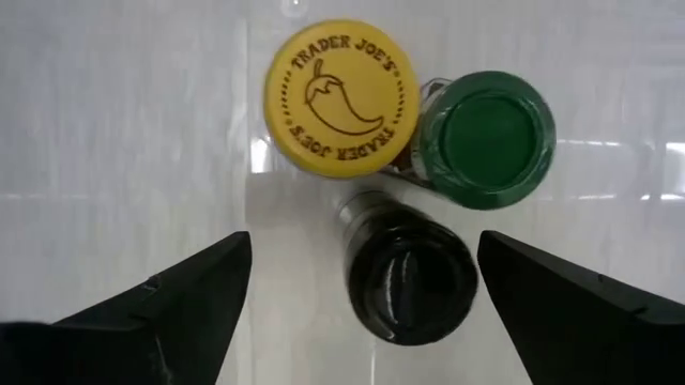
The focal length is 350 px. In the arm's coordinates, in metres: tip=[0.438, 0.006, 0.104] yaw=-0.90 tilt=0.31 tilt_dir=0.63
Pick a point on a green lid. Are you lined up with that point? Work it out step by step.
Green lid: pixel (488, 138)
Where the gripper would land: (371, 245)
Offset right in the image ≈ 0.037 m
Offset up in the image ≈ 0.036 m
Image right, in the arm's axes = (cos(yaw), sin(yaw)) = (cos(-0.90), sin(-0.90)) = (0.622, -0.783)
Image up, in the arm's axes = (-sin(yaw), cos(yaw)) = (0.783, 0.622)
Move = offset right × image right + offset up × image up = 0.037 × (0.622, -0.783) + 0.036 × (0.783, 0.622) = (0.051, -0.007) m
Target = tip + move = (0.438, 0.006) + (0.051, -0.007) = (0.489, -0.001) m
Distance to move = √(0.051² + (-0.007)²) = 0.051 m
Lined up (within 0.02 m)? 0.051 ≥ 0.02, so no
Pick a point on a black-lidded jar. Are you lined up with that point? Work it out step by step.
Black-lidded jar: pixel (412, 277)
Where the gripper would land: (371, 245)
Offset right in the image ≈ 0.014 m
Offset up in the image ≈ -0.010 m
Image right, in the arm's axes = (cos(yaw), sin(yaw)) = (cos(-0.90), sin(-0.90)) = (0.622, -0.783)
Image up, in the arm's axes = (-sin(yaw), cos(yaw)) = (0.783, 0.622)
Move = offset right × image right + offset up × image up = 0.014 × (0.622, -0.783) + (-0.010) × (0.783, 0.622) = (0.001, -0.017) m
Target = tip + move = (0.438, 0.006) + (0.001, -0.017) = (0.439, -0.011) m
Distance to move = √(0.001² + (-0.017)²) = 0.017 m
Lined up (within 0.02 m)? 0.017 < 0.02, so yes
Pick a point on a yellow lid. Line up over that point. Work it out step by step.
Yellow lid: pixel (340, 92)
Where the gripper would land: (371, 245)
Offset right in the image ≈ -0.010 m
Offset up in the image ≈ 0.050 m
Image right, in the arm's axes = (cos(yaw), sin(yaw)) = (cos(-0.90), sin(-0.90)) = (0.622, -0.783)
Image up, in the arm's axes = (-sin(yaw), cos(yaw)) = (0.783, 0.622)
Move = offset right × image right + offset up × image up = -0.010 × (0.622, -0.783) + 0.050 × (0.783, 0.622) = (0.033, 0.039) m
Target = tip + move = (0.438, 0.006) + (0.033, 0.039) = (0.471, 0.045) m
Distance to move = √(0.033² + 0.039²) = 0.051 m
Lined up before the move (within 0.02 m)? 0.051 ≥ 0.02, so no
